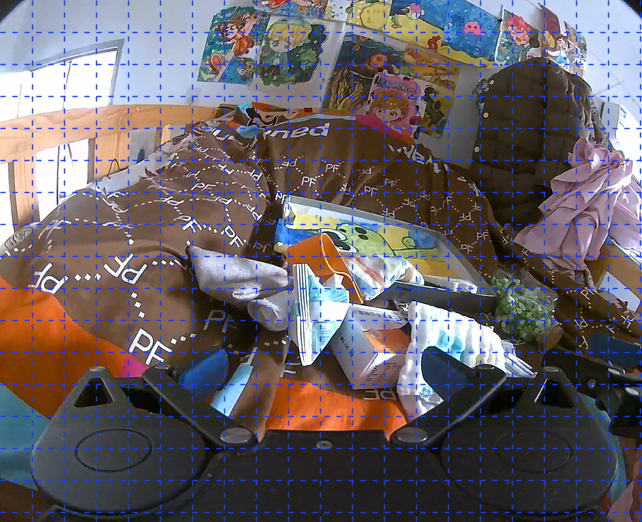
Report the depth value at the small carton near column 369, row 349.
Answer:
I'd say 24.7 centimeters.
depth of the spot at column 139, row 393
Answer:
Around 7.7 centimeters.
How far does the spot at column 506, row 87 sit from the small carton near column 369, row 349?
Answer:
106.5 centimeters
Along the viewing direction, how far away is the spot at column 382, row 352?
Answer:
24.3 centimeters, roughly.
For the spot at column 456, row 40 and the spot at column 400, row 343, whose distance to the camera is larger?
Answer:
The spot at column 456, row 40 is farther.
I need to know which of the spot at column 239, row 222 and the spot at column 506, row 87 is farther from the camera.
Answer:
The spot at column 506, row 87 sits farther back.
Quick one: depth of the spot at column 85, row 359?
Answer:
Roughly 14.8 centimeters.
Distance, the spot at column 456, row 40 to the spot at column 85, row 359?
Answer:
It comes to 150.7 centimeters.
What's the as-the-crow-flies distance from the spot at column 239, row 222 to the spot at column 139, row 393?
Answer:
Best guess: 34.5 centimeters.
